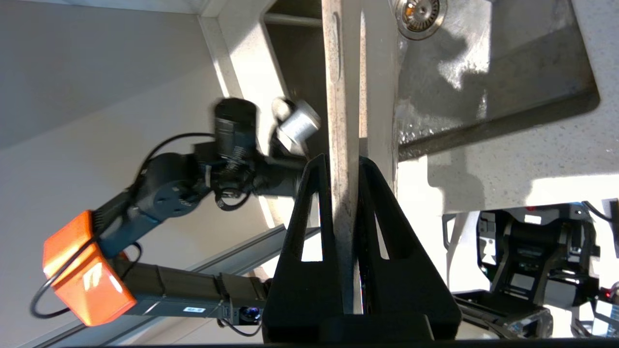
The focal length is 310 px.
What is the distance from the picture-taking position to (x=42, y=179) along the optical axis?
0.582 m

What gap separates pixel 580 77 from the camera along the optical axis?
479 mm

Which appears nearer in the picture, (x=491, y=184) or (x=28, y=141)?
(x=491, y=184)

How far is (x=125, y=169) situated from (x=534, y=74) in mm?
798

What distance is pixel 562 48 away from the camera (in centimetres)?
49.2

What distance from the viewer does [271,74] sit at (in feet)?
2.374

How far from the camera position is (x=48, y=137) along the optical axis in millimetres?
599

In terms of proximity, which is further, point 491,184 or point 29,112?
point 29,112

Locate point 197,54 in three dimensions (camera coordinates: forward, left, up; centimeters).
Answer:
(77.9, 28.0, 30.0)

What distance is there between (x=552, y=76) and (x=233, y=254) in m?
0.749

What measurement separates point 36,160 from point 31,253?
170mm

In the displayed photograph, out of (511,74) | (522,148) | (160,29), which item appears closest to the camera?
(522,148)

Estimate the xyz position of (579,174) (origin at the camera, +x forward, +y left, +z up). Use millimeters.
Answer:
(348, -302, 1)

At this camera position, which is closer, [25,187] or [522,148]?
[522,148]

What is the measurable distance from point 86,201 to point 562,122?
0.782 metres

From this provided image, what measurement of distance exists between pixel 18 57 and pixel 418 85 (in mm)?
798

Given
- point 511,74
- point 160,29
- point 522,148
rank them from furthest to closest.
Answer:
point 160,29
point 511,74
point 522,148

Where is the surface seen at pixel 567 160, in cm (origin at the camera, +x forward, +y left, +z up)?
(35.2, -29.3, 1.7)

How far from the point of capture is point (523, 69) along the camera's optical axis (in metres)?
0.538

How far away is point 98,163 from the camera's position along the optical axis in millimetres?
636

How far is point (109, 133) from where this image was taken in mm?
652

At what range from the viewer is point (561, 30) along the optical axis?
1.609ft

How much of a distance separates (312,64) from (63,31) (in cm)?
52.5
